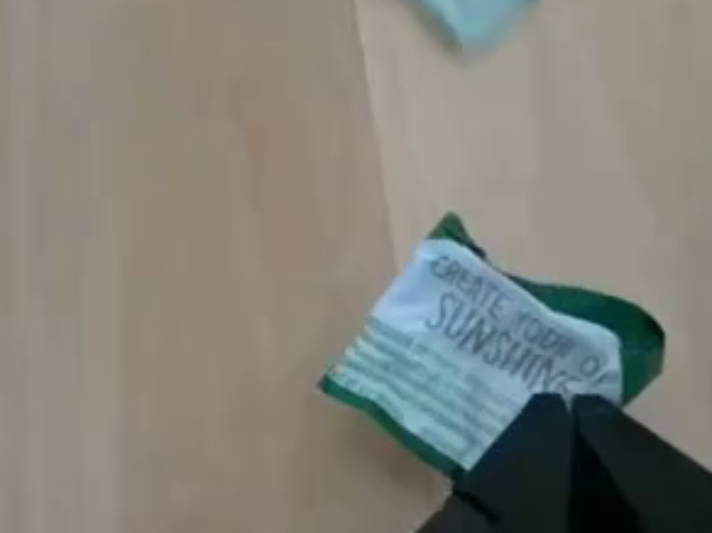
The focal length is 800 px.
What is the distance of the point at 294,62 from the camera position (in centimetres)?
16.3

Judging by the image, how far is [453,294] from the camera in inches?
4.39

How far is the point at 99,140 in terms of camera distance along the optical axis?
0.159 m

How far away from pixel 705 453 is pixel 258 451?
70 mm

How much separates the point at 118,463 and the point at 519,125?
0.091 m

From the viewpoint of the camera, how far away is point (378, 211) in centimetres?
14.4

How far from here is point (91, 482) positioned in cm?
12.8

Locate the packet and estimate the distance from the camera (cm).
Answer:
(488, 355), 10.9 cm

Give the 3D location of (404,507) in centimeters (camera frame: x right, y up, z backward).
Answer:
(0.8, -3.6, -11.9)

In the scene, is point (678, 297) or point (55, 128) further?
point (55, 128)

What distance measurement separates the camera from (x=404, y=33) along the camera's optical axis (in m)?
0.163

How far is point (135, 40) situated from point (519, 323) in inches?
4.11

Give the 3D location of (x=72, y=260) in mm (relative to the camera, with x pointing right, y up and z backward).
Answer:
(-48, 1, -147)

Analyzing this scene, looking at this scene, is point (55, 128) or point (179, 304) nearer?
point (179, 304)

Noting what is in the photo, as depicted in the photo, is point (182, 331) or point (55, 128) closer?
point (182, 331)

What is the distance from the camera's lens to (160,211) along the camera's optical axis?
150 mm

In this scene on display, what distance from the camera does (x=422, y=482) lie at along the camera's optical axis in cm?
12.1

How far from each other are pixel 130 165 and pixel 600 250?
3.44 inches
